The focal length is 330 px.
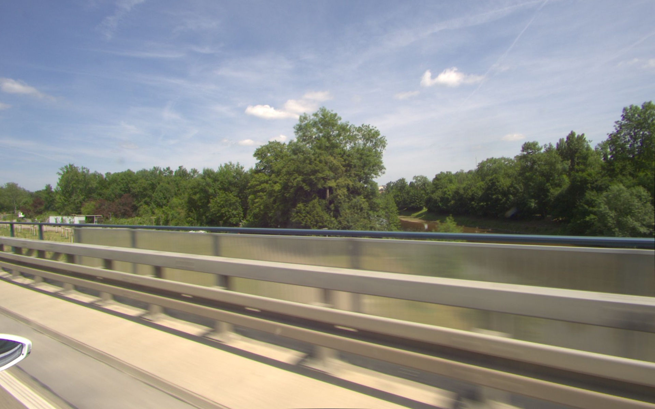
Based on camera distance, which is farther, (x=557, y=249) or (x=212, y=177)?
(x=212, y=177)

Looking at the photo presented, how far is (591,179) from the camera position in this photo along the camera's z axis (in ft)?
239

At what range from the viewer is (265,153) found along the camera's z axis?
5850 centimetres

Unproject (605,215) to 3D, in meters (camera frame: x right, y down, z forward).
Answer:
(52.86, 0.79, 63.71)

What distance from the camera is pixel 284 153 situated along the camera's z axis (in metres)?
58.3

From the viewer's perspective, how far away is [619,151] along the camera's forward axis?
248ft

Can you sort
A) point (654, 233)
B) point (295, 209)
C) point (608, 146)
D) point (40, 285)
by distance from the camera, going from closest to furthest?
point (40, 285) → point (295, 209) → point (654, 233) → point (608, 146)

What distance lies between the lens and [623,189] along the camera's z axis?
60.7 m

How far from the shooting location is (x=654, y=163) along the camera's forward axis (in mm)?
71219

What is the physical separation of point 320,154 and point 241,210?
2860cm

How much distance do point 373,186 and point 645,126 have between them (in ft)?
215

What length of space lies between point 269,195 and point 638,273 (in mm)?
50333

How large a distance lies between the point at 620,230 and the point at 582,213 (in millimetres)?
14810

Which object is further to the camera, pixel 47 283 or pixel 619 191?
pixel 619 191

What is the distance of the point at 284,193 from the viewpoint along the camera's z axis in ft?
157

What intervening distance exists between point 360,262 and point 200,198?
241 feet

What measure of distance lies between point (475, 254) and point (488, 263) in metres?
0.13

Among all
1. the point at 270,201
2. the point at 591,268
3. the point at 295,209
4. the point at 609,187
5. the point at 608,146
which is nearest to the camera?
the point at 591,268

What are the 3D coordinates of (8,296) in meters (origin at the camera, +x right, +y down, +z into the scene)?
(-5.42, 1.41, 5.69)

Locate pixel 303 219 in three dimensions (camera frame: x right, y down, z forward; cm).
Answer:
(-327, 115, 4500)

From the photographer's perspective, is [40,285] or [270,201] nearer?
[40,285]

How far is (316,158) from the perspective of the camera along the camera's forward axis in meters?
45.2

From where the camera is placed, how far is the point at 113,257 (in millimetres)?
4834
